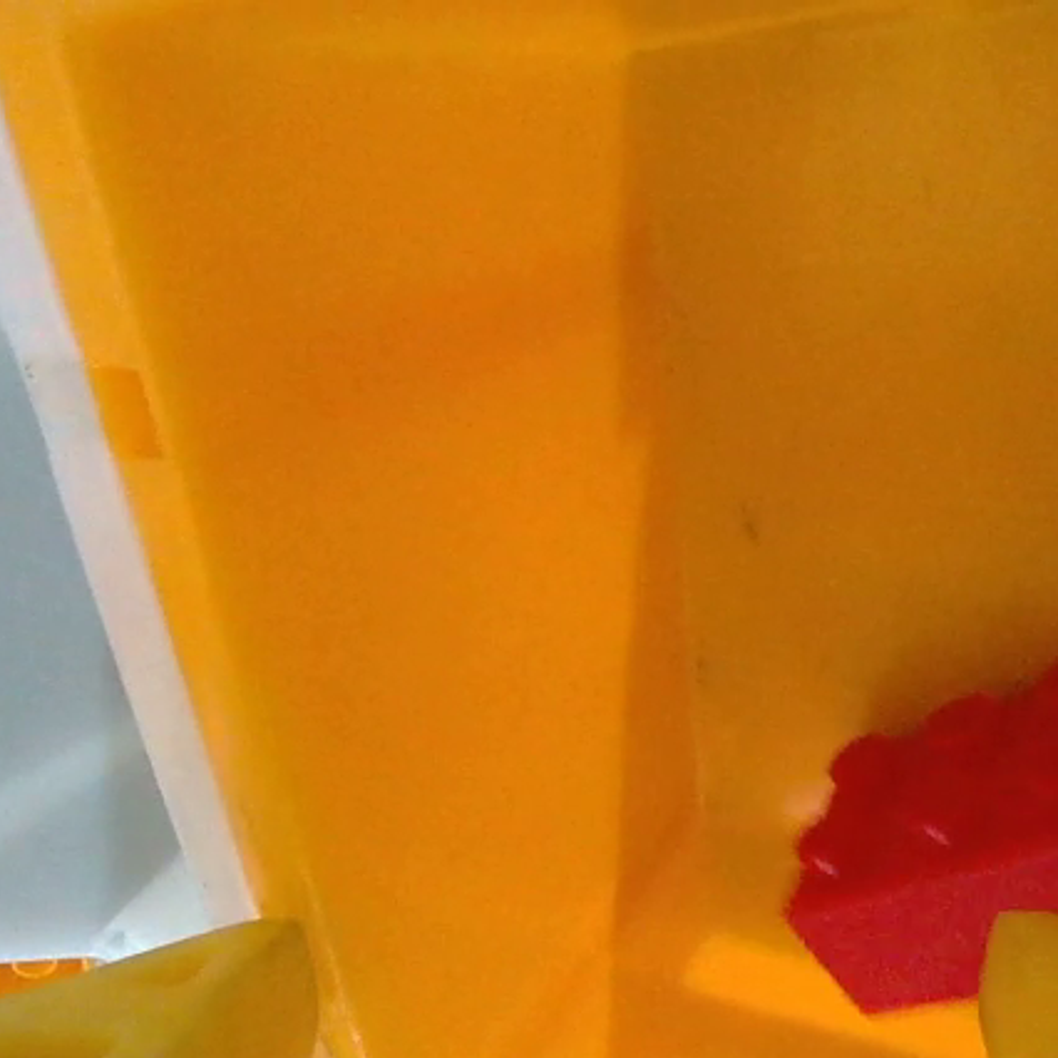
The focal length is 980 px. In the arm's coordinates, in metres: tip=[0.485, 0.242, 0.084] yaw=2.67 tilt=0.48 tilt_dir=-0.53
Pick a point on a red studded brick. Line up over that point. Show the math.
Red studded brick: pixel (1014, 833)
Spot straight below the gripper: (839, 679)
Offset right in the picture ~ 0.028 m
Offset up in the picture ~ 0.002 m
Picture right, in the arm's axes = (cos(yaw), sin(yaw)) = (cos(2.67), sin(2.67)) = (-0.891, 0.454)
Picture up, in the arm's axes = (-sin(yaw), cos(yaw)) = (-0.454, -0.891)
Move = offset right * picture right + offset up * picture up = 0.028 * (-0.891, 0.454) + 0.002 * (-0.454, -0.891) = (-0.026, 0.011) m
Goal = tip + move = (0.485, 0.242) + (-0.026, 0.011) = (0.459, 0.253) m
Length of the move = sqrt((-0.026)**2 + 0.011**2) = 0.028 m
Lined up before the move (within 0.02 m)? 0.028 >= 0.02, so no
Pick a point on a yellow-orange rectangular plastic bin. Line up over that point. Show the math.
Yellow-orange rectangular plastic bin: pixel (420, 497)
Spot straight below the gripper: (839, 679)
Offset right in the picture ~ -0.031 m
Offset up in the picture ~ 0.039 m
Picture right, in the arm's axes = (cos(yaw), sin(yaw)) = (cos(2.67), sin(2.67)) = (-0.891, 0.454)
Picture up, in the arm's axes = (-sin(yaw), cos(yaw)) = (-0.454, -0.891)
Move = offset right * picture right + offset up * picture up = -0.031 * (-0.891, 0.454) + 0.039 * (-0.454, -0.891) = (0.010, -0.049) m
Goal = tip + move = (0.485, 0.242) + (0.010, -0.049) = (0.495, 0.193) m
Length of the move = sqrt(0.010**2 + (-0.049)**2) = 0.050 m
Lined up before the move (within 0.02 m)? 0.050 >= 0.02, so no
